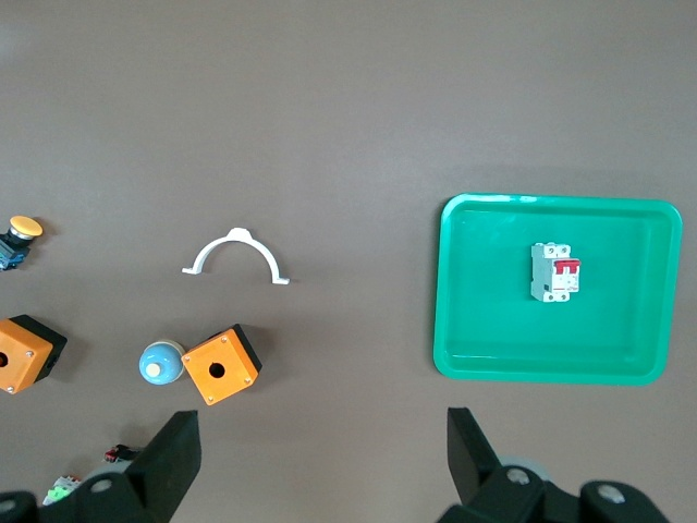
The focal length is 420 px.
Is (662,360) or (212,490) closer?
(662,360)

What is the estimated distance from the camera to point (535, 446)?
64.2cm

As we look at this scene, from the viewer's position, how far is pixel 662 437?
638 millimetres

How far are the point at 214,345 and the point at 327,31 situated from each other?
1.500 feet

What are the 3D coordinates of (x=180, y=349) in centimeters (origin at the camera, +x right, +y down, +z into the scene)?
(-25.4, 12.8, 62.3)

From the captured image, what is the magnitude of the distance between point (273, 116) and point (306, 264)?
215 millimetres

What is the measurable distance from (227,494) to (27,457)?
316 millimetres

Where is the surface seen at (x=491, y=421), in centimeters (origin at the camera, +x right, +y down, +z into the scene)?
(21.4, 24.0, 63.9)

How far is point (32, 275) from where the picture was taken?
622 mm

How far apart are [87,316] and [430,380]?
52.5 centimetres

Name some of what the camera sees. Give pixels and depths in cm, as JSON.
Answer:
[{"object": "green tray", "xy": [447, 361], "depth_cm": 60.4}]

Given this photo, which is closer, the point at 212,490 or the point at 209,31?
the point at 209,31

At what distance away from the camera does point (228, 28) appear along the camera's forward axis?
58.0 cm

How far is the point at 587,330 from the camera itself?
62.1cm

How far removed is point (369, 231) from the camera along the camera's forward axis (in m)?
0.610

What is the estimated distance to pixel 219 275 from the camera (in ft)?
2.029

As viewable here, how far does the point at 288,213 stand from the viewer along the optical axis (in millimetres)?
608

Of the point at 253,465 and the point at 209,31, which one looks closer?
the point at 209,31
